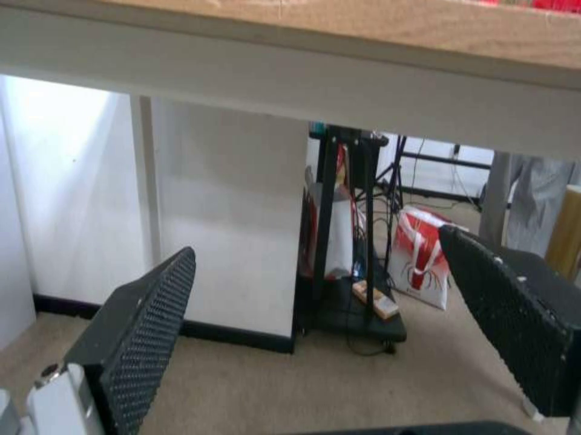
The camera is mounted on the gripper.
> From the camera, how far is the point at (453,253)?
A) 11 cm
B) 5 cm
A
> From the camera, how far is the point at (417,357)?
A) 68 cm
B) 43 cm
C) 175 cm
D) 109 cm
D
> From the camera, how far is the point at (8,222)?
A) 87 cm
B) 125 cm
A
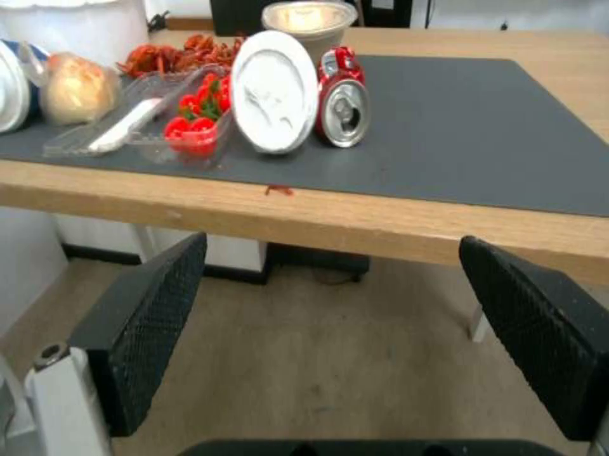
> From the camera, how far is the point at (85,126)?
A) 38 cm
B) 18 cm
A
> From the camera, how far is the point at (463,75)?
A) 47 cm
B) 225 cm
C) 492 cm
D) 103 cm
A
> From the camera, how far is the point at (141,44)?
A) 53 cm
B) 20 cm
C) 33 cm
A
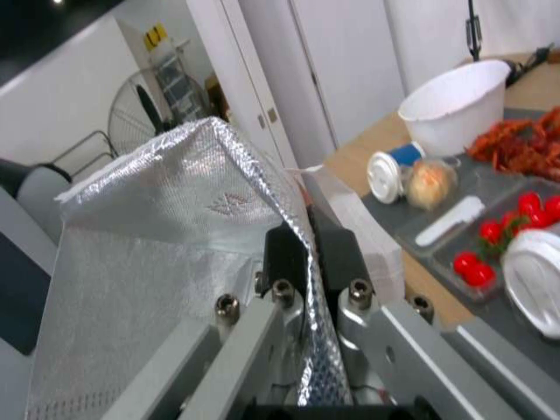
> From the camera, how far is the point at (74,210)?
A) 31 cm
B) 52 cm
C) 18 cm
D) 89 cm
C
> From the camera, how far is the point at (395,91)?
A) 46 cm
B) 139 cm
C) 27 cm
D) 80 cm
B
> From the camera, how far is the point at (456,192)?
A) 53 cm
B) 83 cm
A
